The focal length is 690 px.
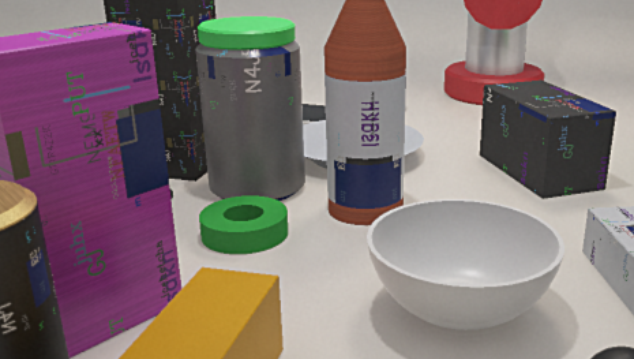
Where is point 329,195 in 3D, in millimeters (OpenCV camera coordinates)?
(11, 14, 586)

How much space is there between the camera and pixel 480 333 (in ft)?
1.381

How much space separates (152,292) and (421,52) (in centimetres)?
87.8

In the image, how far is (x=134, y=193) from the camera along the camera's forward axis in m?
0.420

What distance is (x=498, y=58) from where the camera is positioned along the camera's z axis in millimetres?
893

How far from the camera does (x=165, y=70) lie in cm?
64.0

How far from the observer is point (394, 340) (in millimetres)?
418

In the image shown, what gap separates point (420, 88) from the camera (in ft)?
3.244

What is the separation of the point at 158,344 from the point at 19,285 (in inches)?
2.65

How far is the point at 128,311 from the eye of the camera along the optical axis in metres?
0.438

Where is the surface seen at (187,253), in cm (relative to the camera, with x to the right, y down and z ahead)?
(-9.8, 5.6, 53.6)

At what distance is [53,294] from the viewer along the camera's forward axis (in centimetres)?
34.7

